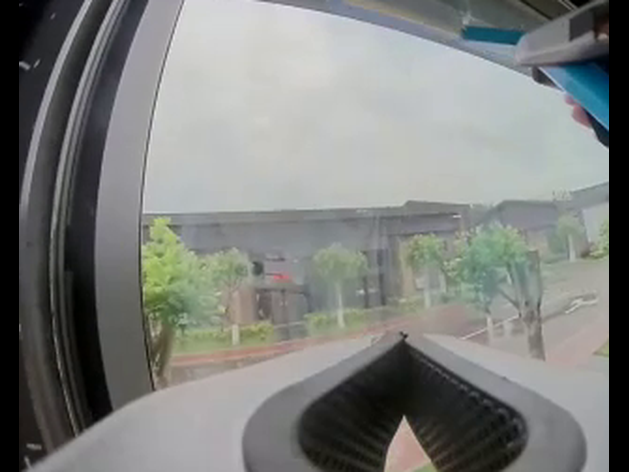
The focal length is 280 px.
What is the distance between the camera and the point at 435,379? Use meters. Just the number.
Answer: 0.081
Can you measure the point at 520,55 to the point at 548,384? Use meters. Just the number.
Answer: 0.227
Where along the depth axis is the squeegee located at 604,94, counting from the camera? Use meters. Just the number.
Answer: 0.105
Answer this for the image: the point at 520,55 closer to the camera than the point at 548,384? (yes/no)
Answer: No
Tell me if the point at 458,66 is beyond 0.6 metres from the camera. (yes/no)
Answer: No
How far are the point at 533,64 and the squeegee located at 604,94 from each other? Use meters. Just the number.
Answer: 0.062
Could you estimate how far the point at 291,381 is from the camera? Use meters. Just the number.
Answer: 0.081
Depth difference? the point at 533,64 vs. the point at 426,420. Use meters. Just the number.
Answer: 0.058
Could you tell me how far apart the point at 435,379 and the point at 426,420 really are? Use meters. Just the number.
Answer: 0.021
